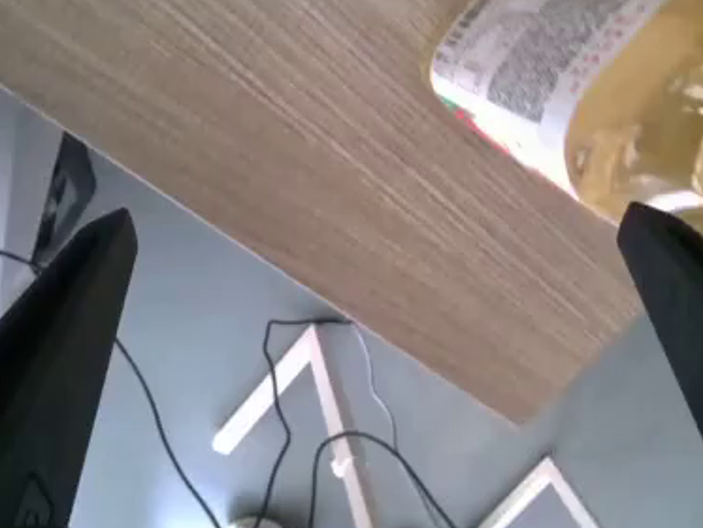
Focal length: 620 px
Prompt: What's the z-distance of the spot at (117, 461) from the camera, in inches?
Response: Close to 45.8 in.

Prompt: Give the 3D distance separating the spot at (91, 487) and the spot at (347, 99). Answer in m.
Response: Best guess: 1.167 m.

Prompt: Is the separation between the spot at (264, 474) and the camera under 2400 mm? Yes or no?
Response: Yes.

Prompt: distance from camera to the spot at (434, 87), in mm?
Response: Looks like 254 mm.

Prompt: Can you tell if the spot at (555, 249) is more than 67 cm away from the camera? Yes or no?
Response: No.

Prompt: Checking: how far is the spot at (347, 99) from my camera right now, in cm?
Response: 25.2 cm, roughly.

